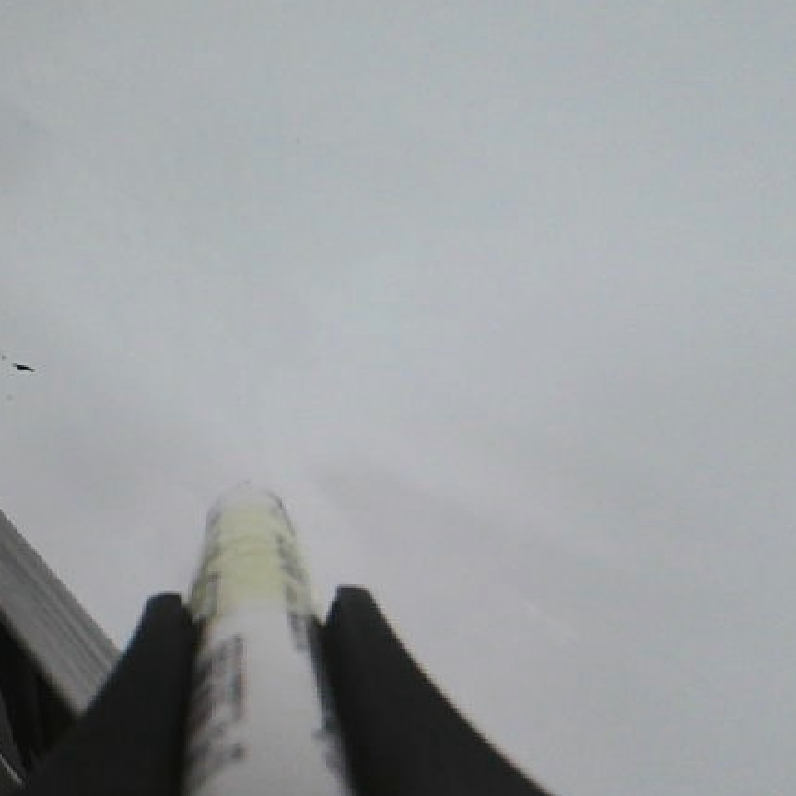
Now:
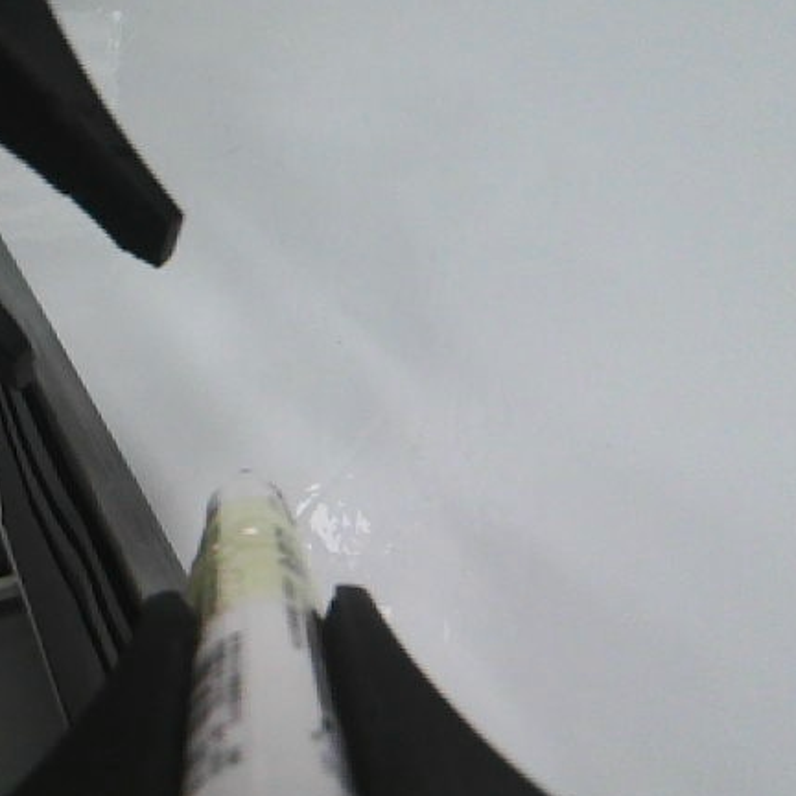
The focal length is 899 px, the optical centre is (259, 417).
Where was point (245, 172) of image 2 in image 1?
out of view
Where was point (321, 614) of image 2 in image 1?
on the gripper
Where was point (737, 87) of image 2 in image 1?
out of view
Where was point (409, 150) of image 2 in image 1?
out of view
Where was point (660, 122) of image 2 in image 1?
out of view
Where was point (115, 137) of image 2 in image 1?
out of view
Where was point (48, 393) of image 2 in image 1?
out of view
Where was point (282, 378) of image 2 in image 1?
out of view
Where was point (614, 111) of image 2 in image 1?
out of view
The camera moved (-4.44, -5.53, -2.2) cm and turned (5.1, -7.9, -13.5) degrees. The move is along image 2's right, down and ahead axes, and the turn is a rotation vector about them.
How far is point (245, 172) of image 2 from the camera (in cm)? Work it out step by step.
In image 1: out of view, so can't triangulate
Depth by eye ~ 43.2 cm
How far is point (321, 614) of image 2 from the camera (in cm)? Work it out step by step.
In image 1: it moves with the camera, so can't triangulate
Depth by eye ~ 10.7 cm
